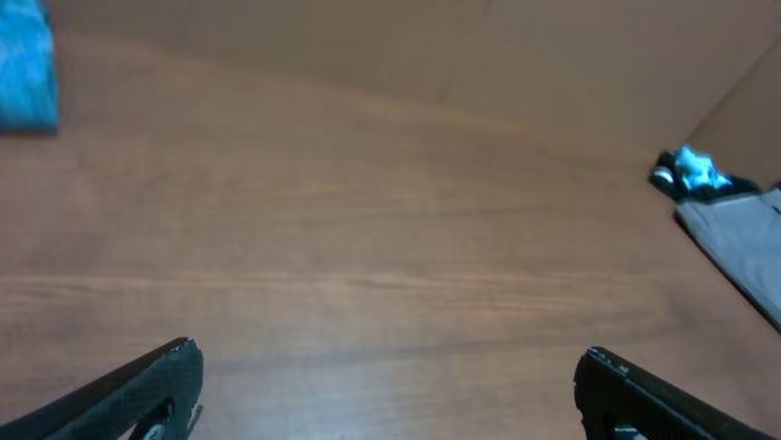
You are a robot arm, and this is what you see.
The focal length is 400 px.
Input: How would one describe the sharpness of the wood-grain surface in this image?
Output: Soft and somewhat blurry.
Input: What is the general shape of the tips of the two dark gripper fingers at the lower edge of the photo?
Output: The tips of the gripper fingers are tapered with rounded ends.
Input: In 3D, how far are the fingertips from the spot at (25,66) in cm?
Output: roughly 39.6 centimetres
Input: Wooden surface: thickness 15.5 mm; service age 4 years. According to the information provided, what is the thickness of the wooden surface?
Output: The thickness of the wooden surface is stated as 15.5 mm.
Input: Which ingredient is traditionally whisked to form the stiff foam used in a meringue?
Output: Egg whites.
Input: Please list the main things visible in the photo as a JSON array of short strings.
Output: ["brown wood-grain surface", "two dark gripper fingers", "bright blue object at the upper left", "grey item at the right edge", "black and shiny blue item at the right"]
